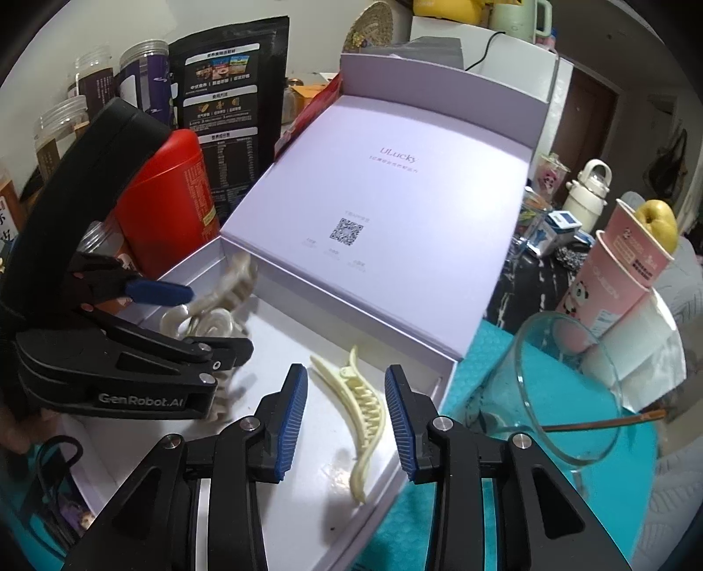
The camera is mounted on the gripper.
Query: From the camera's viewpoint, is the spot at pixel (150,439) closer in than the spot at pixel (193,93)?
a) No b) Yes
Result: b
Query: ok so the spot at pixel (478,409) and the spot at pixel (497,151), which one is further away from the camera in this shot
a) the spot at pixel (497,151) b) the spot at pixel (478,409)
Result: a
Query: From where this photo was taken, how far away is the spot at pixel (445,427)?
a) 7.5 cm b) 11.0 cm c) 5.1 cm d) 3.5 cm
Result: a
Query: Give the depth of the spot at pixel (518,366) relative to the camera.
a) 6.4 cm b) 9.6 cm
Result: b
